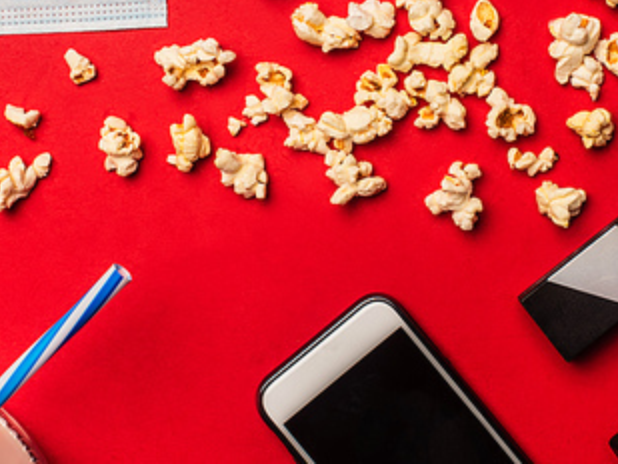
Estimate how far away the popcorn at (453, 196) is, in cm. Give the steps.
Endpoints: (464, 162), (435, 215)
Physical span ≈ 2.4 cm
Span in the image = √((464 - 435)² + (215 - 162)²) = 60 px
Focal length ≈ 1650 px
Distance = focal length · physical span / span in the image = 1650 · 2.4 / 60 = 66.0 cm
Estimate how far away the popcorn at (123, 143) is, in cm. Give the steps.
Endpoints: (120, 118), (121, 176)
Physical span ≈ 2.3 cm
Span in the image = √((121 - 120)² + (176 - 118)²) = 58 px
Distance = focal length · physical span / span in the image = 1650 · 2.3 / 58 = 65.4 cm
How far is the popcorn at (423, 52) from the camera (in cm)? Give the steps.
Endpoints: (392, 52), (468, 52)
Physical span ≈ 3.0 cm
Span in the image = 468 - 392 = 76 px
Distance = focal length · physical span / span in the image = 1650 · 3.0 / 76 = 65.1 cm
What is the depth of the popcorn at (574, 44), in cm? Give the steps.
Endpoints: (567, 14), (567, 82)
Physical span ≈ 2.7 cm
Span in the image = 82 - 14 = 68 px
Distance = focal length · physical span / span in the image = 1650 · 2.7 / 68 = 65.5 cm
